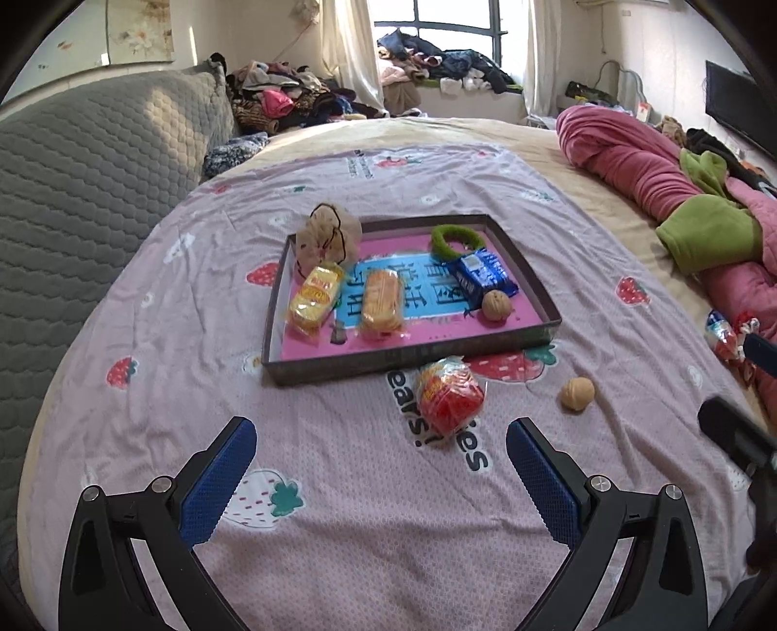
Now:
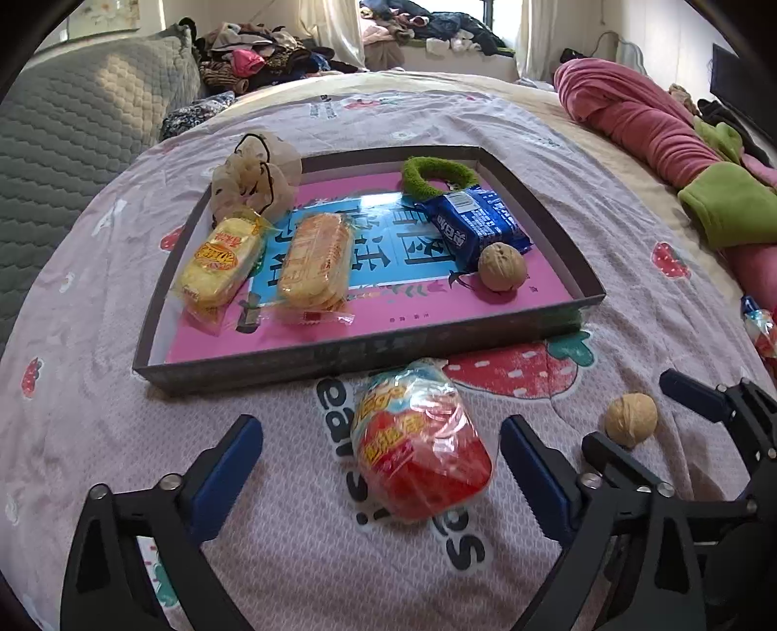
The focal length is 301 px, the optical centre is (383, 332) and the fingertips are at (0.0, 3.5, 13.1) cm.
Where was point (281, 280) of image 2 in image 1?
[364, 313]
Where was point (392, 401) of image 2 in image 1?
[438, 371]
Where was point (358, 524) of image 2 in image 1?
[416, 447]
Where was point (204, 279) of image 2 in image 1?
[308, 309]
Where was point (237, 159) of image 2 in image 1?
[314, 222]
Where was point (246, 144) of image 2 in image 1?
[320, 211]
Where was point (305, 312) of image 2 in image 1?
[380, 332]
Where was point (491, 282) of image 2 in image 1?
[489, 315]
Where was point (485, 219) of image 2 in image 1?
[487, 274]
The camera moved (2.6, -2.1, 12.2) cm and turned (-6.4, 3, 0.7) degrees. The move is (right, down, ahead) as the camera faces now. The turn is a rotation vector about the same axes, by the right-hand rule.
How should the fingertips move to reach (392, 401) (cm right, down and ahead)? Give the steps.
In image 1: (438, 371)
Lens distortion: small
With the camera's turn undone = (438, 371) rotated by (6.4, -3, -0.7) degrees = (422, 336)
Disparity in y = 336 - 401 = -65 px
Pixels from centre = 336 - 332 = 4 px
Depth = (focal length * move down - pixels from centre * move ahead) / disparity = (301 * (-2.1) - 4 * 12.2) / (-65) = (-632.1 - 48.8) / (-65) = -680.9 / (-65) = 10.5 cm
Right of the camera = (x - centre x) * depth / focal length = (392 - 383) * 10.5 / 301 = 0.3 cm
Down from the camera = (y - centre y) * depth / focal length = (401 - 332) * 10.5 / 301 = 2.4 cm
From the fingertips = (right, down, depth) - fingertips = (0.3, 2.4, 10.5) - (0.0, 3.5, 13.1) = (0.3, -1.1, -2.6) cm
Is that point where the fingertips would close? maybe
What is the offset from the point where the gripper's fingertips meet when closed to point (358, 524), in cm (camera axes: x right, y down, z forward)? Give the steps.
In image 1: (416, 447)
Lens distortion: too large to triangulate
Depth: about 11.6 cm
Right of the camera: about -1.1 cm
Down from the camera: about 8.7 cm
From the fingertips = (right, down, depth) - fingertips = (-1.1, 8.7, 11.6) - (0.0, 3.5, 13.1) = (-1.1, 5.2, -1.5) cm
Is that point where the fingertips would close? no
